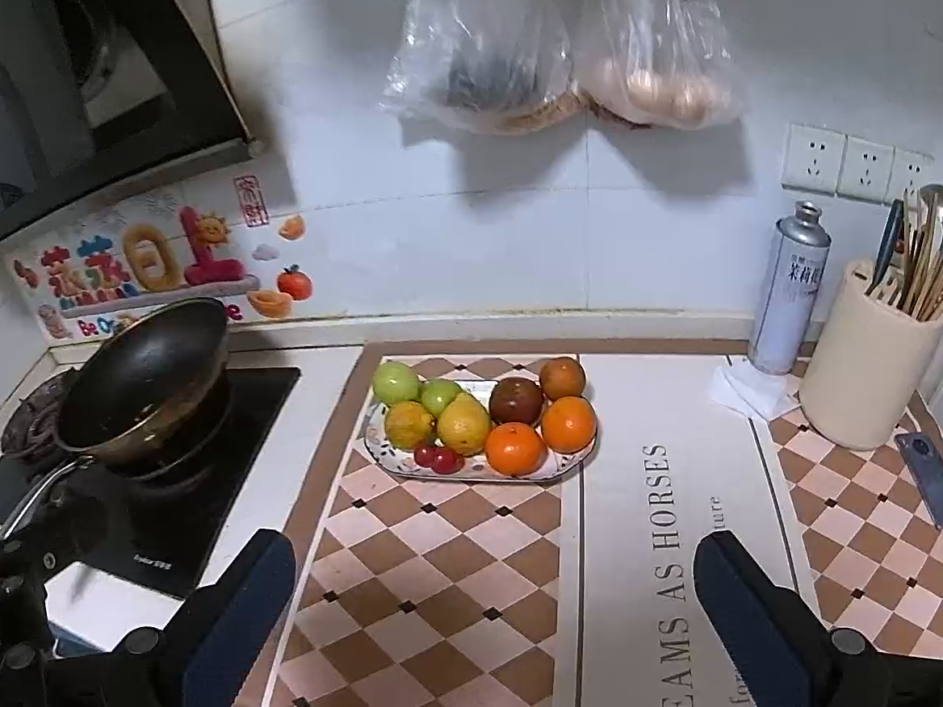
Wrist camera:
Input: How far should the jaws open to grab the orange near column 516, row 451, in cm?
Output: I'd estimate 6.5 centimeters.
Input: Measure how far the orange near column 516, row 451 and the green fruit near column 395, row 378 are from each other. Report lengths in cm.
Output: Roughly 17.9 centimeters in a straight line.
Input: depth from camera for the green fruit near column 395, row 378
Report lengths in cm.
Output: About 59.9 centimeters.
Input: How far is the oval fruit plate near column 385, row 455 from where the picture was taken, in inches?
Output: Close to 22.8 inches.
